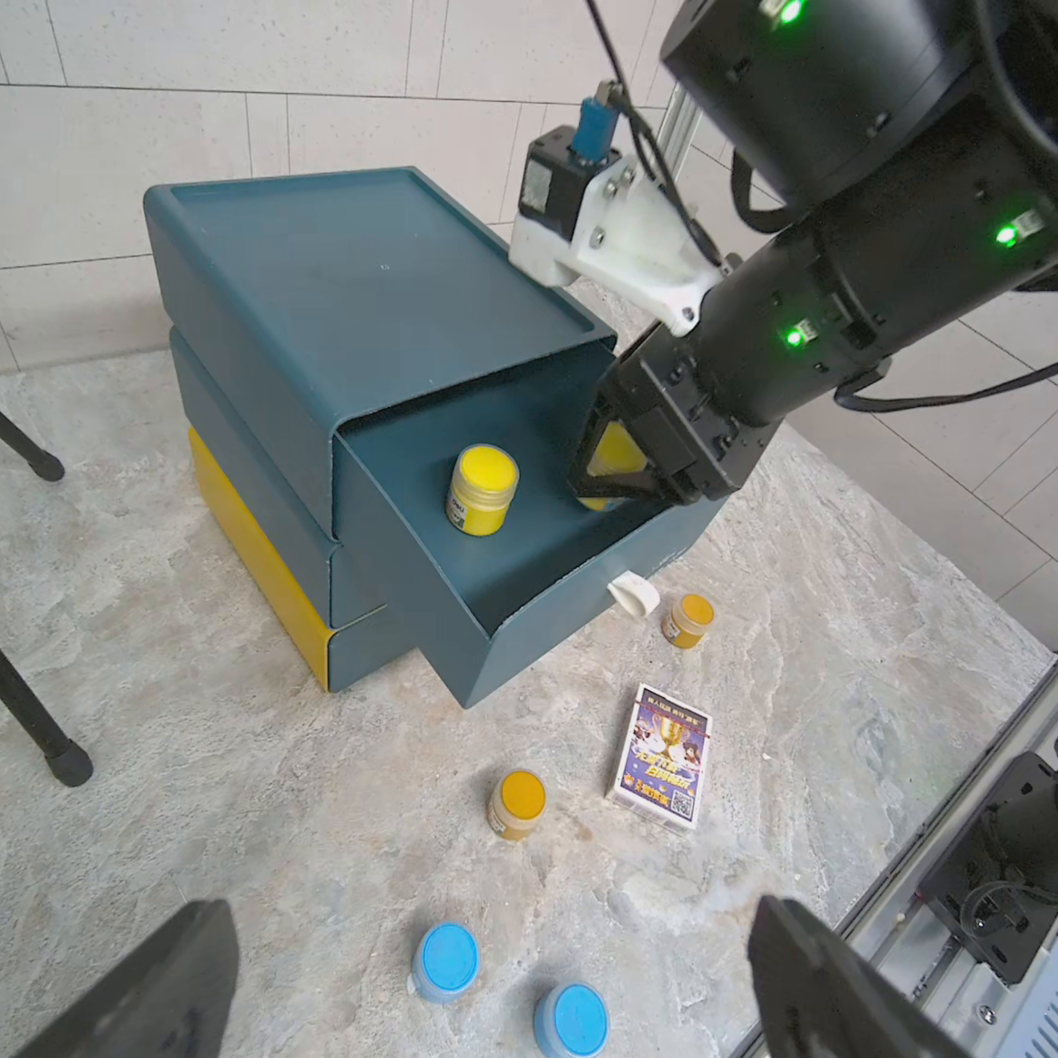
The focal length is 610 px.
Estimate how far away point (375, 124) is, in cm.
57.1
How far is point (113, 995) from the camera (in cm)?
7.1
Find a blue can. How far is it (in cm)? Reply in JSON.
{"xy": [572, 1026], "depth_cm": 31.7}
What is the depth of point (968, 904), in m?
0.410
